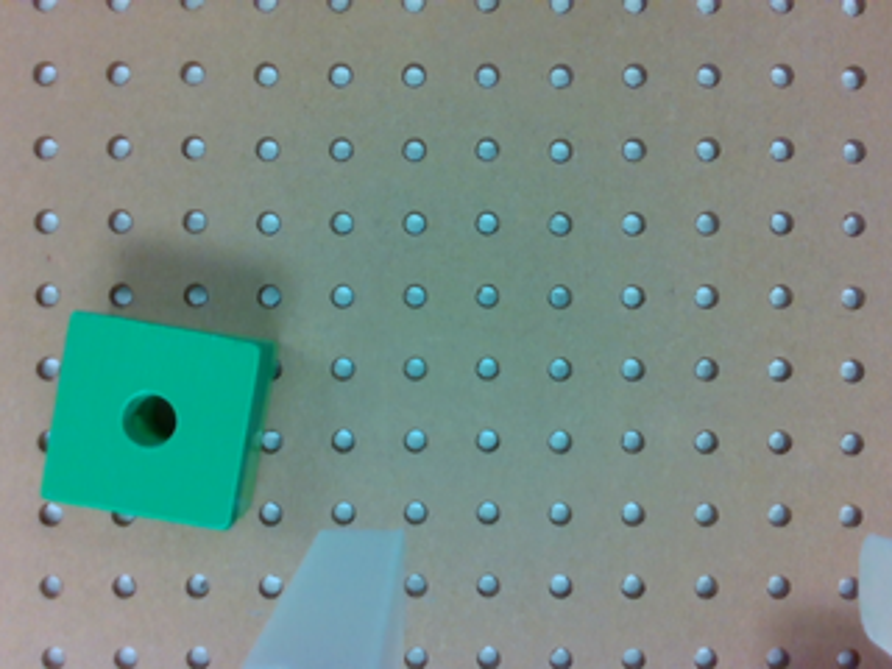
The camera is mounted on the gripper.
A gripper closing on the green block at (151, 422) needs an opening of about 2.5 inches.
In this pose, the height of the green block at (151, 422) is 1.2 inches.
